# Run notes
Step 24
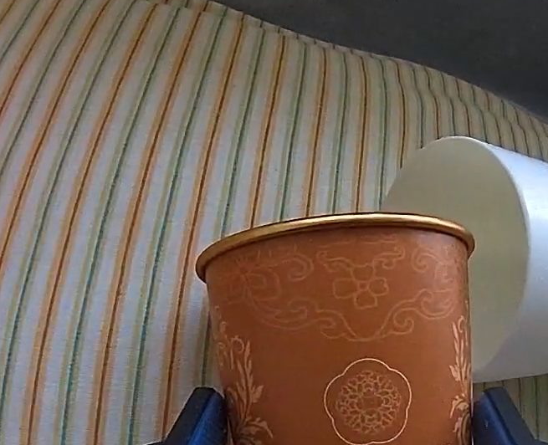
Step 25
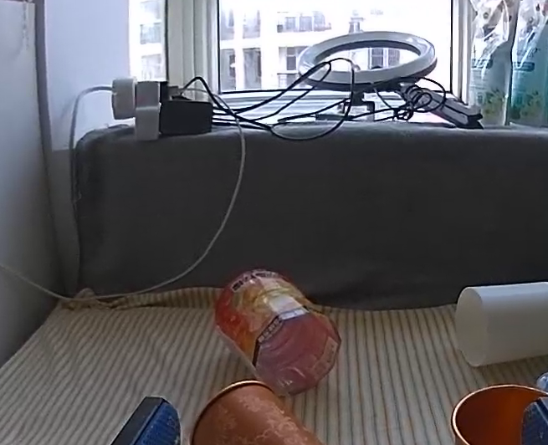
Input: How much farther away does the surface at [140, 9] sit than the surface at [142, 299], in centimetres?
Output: roughly 49.0 cm
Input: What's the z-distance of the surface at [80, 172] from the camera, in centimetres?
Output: roughly 61.9 cm
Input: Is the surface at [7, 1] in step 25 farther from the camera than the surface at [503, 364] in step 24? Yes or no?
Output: yes
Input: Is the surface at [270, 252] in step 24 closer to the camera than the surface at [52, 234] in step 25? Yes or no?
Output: yes
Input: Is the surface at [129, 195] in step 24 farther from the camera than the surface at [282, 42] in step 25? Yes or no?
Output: no
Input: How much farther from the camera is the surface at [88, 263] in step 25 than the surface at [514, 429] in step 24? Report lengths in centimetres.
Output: 55.6 cm
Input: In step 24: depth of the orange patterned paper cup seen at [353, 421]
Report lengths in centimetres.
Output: roughly 9.2 cm
